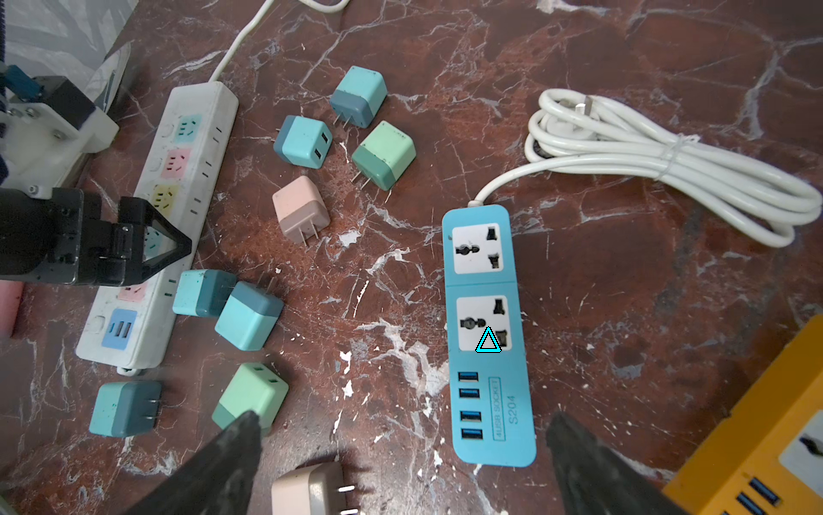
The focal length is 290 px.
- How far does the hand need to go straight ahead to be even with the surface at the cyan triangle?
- 88 mm
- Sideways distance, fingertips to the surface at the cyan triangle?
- Right by 56 mm
